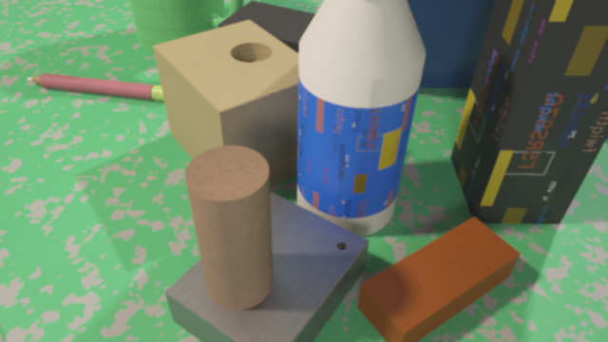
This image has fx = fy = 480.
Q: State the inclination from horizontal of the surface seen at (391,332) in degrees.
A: 90
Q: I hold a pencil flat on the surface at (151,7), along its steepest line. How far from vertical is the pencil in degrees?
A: 2
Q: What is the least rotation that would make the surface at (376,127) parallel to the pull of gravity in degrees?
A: 0
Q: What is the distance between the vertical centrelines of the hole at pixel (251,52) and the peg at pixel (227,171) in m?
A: 0.13
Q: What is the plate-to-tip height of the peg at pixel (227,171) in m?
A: 0.06
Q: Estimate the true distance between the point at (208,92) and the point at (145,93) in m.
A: 0.12
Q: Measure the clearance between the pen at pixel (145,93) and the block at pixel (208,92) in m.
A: 0.03
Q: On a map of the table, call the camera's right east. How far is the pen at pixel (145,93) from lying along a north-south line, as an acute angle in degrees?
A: 81
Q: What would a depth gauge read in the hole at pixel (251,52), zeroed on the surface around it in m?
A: 0.01
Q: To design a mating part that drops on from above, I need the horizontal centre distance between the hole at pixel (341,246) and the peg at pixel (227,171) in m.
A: 0.05
